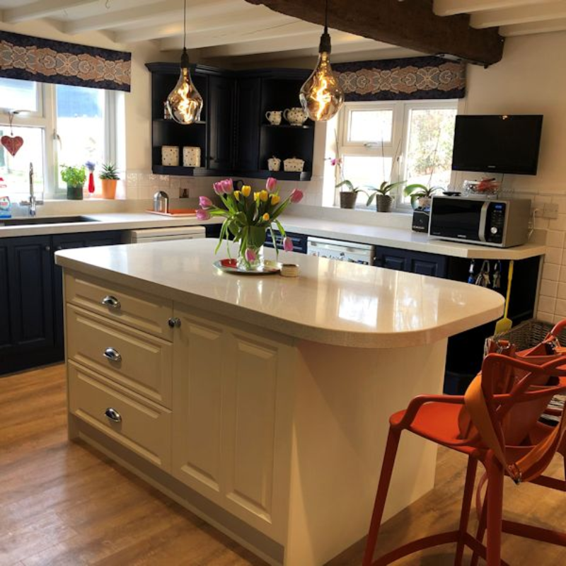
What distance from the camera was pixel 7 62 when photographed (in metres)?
4.18

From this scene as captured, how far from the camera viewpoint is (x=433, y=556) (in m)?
2.29

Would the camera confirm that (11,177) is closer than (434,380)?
No

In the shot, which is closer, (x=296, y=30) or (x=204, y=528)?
(x=204, y=528)

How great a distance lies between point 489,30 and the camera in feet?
12.7

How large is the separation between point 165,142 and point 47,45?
1187mm

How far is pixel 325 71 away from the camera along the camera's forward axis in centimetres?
242

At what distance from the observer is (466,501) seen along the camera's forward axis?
2.14 meters

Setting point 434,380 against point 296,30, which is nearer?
point 434,380

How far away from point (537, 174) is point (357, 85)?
5.12 ft

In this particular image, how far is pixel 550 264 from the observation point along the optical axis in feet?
13.1

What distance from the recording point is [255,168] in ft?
17.3

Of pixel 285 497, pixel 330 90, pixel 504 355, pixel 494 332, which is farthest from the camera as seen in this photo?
pixel 494 332

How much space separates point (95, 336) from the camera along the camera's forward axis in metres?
2.82

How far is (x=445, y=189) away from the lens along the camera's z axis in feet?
15.0

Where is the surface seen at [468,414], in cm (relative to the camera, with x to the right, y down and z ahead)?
(51, 36, 170)

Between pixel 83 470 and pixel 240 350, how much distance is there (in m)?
1.16

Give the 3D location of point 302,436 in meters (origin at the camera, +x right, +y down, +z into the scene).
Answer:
(0.06, 0.50, 2.02)

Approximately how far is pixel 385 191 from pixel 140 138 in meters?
2.02

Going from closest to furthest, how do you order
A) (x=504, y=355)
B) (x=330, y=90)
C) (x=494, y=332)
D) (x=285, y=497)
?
(x=504, y=355) → (x=285, y=497) → (x=330, y=90) → (x=494, y=332)

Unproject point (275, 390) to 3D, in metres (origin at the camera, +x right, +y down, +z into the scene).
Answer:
(-0.02, 0.35, 2.03)

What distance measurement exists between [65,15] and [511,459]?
402 centimetres

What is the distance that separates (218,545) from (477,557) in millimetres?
925
